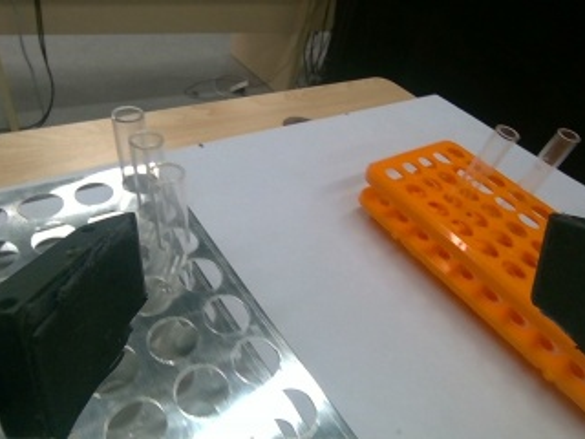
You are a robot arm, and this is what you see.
Input: Roughly how far is pixel <494, 205> from the metal rack @ <211, 366> in the actual scene (centimeters)? Round it. Leave out the unit.
Output: 26
Input: Pick the farther one: pixel <315, 105> or the metal rack @ <211, 366>.
Output: pixel <315, 105>
Input: what depth is pixel <426, 72> at
[centimeters] Round it. Leave out the unit.
Output: 129
